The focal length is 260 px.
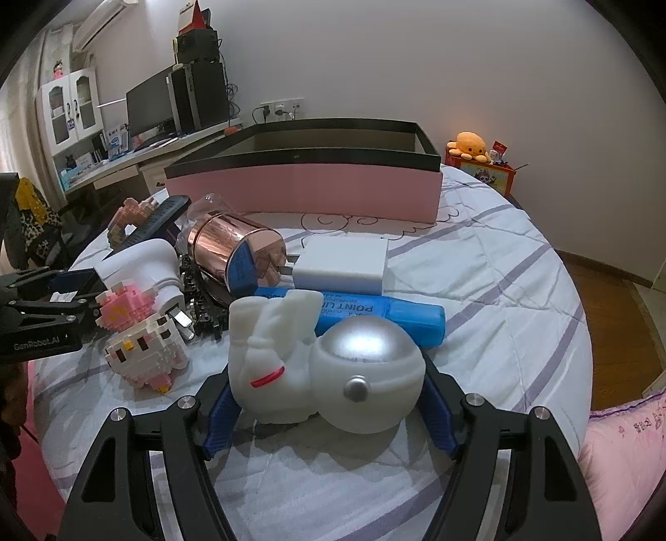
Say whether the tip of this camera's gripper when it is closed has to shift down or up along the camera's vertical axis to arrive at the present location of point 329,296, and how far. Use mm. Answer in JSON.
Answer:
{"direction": "up", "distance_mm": 31}

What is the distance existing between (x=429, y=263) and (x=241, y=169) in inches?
6.85

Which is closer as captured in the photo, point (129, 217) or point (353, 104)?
point (129, 217)

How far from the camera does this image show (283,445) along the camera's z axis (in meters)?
0.084

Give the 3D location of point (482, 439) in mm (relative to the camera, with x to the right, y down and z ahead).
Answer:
(43, 43, 52)

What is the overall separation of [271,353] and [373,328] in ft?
0.116

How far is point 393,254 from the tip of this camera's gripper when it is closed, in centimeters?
8.1

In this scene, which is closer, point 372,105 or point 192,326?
point 192,326

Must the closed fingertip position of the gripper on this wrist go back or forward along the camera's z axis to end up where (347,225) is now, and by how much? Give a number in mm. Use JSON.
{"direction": "forward", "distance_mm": 72}

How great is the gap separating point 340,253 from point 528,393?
4.86 inches

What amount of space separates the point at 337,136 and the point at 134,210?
0.313 meters

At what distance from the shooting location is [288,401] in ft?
0.258

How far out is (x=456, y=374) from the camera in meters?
0.100

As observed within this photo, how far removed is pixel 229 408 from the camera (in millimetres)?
80

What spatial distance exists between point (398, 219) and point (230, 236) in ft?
0.448

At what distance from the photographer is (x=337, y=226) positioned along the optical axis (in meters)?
0.200

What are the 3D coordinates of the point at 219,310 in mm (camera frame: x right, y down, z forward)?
(-58, 13, 129)

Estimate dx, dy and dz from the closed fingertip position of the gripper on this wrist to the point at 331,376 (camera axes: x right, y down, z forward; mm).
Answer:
(0, -8, -52)

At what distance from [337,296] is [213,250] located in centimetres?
7.2

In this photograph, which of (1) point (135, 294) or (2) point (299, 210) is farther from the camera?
(2) point (299, 210)

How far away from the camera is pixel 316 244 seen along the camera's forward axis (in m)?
0.149

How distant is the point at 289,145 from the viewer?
1.249ft

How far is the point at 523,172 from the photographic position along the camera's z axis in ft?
3.245

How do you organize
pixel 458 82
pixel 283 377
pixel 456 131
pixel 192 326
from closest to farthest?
pixel 283 377, pixel 192 326, pixel 458 82, pixel 456 131

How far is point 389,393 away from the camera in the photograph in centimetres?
7.4

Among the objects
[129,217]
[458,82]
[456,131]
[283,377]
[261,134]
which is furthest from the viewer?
[456,131]

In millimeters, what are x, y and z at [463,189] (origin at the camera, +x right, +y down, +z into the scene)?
(157, -111, 252)
